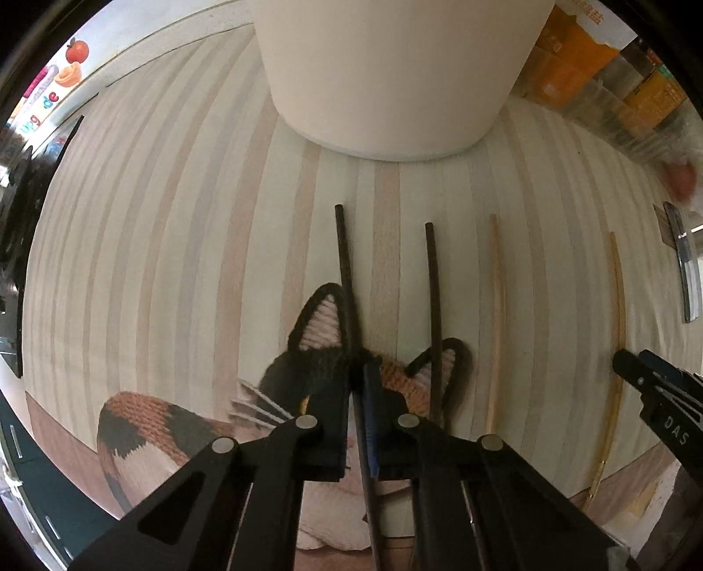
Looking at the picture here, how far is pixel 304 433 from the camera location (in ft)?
0.232

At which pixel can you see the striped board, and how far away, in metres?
[154, 242], 0.117 metres

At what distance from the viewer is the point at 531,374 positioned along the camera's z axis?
10.9 centimetres

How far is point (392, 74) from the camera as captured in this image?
78mm

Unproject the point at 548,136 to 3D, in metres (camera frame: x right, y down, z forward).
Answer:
(0.132, -0.113, 0.124)

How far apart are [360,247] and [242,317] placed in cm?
6.1

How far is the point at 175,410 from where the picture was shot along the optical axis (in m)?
0.104

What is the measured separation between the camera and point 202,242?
116 millimetres

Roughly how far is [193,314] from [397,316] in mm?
95

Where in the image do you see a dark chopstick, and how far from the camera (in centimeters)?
(345, 259), 11.4 centimeters

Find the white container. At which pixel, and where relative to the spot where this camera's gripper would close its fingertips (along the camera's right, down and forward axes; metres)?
[387,79], offset (0.013, -0.124, -0.049)

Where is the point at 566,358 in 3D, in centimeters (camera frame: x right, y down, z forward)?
(11.2, 3.2, 10.9)

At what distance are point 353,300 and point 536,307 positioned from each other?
9.0cm

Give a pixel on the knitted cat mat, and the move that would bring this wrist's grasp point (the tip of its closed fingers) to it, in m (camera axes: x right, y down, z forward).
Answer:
(145, 421), offset (-0.116, 0.033, -0.029)

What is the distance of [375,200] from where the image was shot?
11.7 centimetres

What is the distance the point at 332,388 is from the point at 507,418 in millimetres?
86

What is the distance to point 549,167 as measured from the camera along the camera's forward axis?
0.121 metres

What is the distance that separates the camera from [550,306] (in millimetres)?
112
